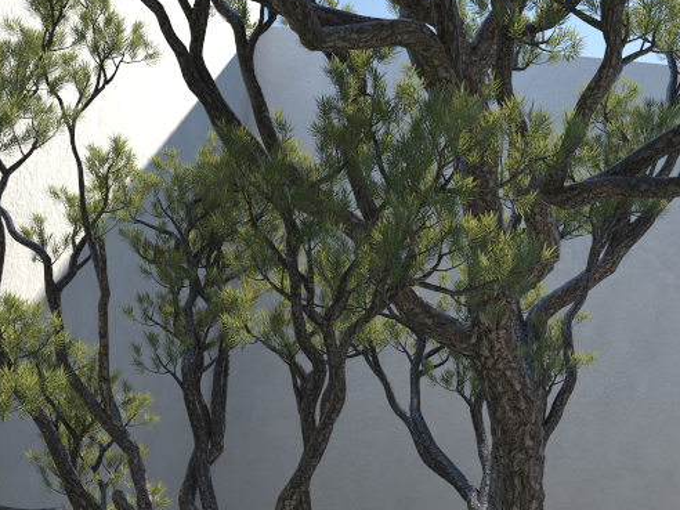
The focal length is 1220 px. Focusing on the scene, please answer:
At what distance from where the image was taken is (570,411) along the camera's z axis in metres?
5.43

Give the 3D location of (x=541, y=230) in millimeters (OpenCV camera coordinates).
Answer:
(388, -49, 2368)

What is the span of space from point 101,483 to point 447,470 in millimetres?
975

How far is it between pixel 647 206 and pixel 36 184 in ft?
6.63

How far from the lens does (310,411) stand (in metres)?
2.33

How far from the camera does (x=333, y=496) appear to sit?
18.5 ft

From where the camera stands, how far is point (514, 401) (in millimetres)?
2647

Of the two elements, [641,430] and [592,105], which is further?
[641,430]

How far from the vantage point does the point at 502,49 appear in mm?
2245

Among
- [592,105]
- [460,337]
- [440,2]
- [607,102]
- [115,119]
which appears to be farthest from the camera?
[115,119]

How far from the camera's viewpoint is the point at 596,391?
5.41 meters

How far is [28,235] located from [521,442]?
1267 millimetres

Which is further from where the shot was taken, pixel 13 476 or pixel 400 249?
pixel 13 476

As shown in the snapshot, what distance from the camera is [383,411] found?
5627mm

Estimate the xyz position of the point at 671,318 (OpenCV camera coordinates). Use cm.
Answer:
(148, 28, 538)

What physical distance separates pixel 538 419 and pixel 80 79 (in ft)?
4.45

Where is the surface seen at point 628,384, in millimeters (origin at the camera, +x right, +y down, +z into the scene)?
(1290, 574, 5384)

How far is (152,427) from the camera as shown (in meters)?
5.19

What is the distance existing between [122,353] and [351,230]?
7.95ft

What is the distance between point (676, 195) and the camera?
6.29 ft

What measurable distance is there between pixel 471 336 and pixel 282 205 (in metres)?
0.71

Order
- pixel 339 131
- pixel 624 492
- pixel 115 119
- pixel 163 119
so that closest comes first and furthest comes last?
pixel 339 131 < pixel 115 119 < pixel 163 119 < pixel 624 492

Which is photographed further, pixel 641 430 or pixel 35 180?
pixel 641 430
